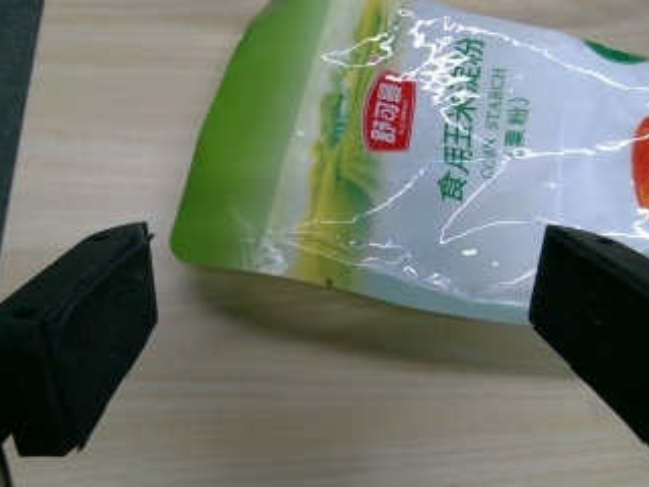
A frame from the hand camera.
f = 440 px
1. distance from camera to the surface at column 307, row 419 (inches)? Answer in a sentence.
In this image, the depth of the surface at column 307, row 419 is roughly 5.7 inches.
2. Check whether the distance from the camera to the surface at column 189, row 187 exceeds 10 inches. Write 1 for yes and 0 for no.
0
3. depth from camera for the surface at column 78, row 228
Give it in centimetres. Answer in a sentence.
The surface at column 78, row 228 appears at a camera distance of 15.5 centimetres.
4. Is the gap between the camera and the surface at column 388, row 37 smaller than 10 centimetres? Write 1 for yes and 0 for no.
0
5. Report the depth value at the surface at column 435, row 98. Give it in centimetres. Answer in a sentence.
The range from the camera to the surface at column 435, row 98 is 16.6 centimetres.
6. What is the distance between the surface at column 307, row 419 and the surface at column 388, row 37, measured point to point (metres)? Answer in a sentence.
The straight-line distance between the surface at column 307, row 419 and the surface at column 388, row 37 is 0.140 metres.
